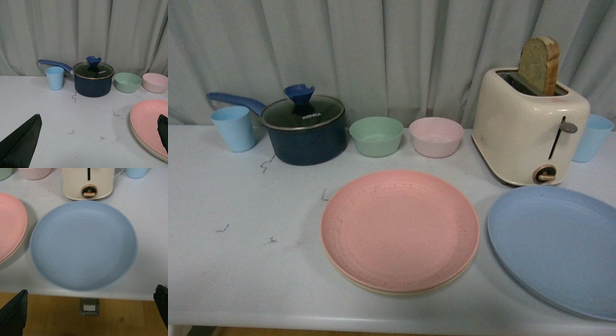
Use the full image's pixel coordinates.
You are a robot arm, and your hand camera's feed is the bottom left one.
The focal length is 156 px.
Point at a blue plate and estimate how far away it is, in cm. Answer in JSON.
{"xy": [84, 243], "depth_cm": 35.1}
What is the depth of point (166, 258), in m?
0.324
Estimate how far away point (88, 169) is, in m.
0.331
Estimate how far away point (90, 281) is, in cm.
30.7
